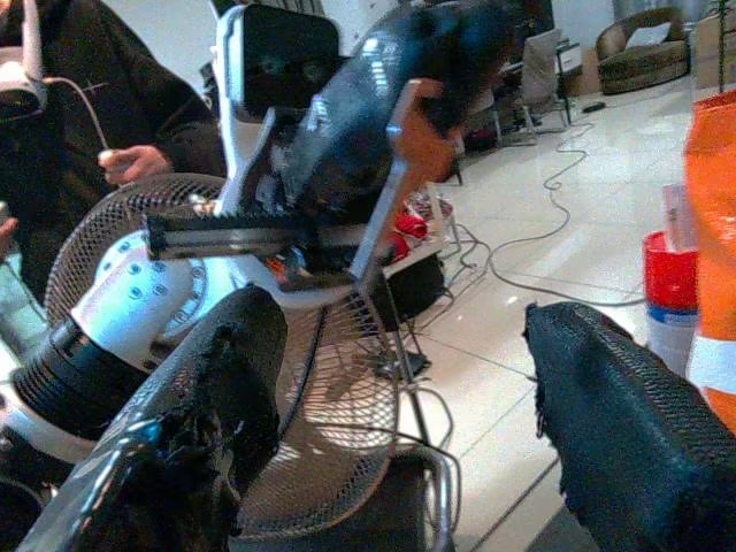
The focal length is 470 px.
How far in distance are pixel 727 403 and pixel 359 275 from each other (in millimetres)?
255

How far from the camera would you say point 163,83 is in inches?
33.13

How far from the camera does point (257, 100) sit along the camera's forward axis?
16.8 centimetres

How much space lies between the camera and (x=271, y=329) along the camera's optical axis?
0.306ft

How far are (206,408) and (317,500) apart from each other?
0.572 m

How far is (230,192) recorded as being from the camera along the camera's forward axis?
170 mm

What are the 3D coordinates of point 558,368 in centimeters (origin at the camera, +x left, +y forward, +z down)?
(-3.5, 8.5, 1.8)

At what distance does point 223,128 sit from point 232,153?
0.54 inches

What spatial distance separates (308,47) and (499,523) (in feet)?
3.338

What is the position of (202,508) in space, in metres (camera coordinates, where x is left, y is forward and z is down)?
(0.022, 0.063, 0.033)

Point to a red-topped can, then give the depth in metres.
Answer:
[671,277], 0.386 metres

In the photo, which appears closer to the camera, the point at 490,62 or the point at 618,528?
the point at 618,528

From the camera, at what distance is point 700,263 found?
0.277 meters

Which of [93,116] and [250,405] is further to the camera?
[93,116]

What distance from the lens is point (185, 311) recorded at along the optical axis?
0.214m

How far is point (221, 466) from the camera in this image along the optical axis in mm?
66

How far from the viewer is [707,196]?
10.26 inches

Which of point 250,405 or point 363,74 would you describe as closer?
point 250,405
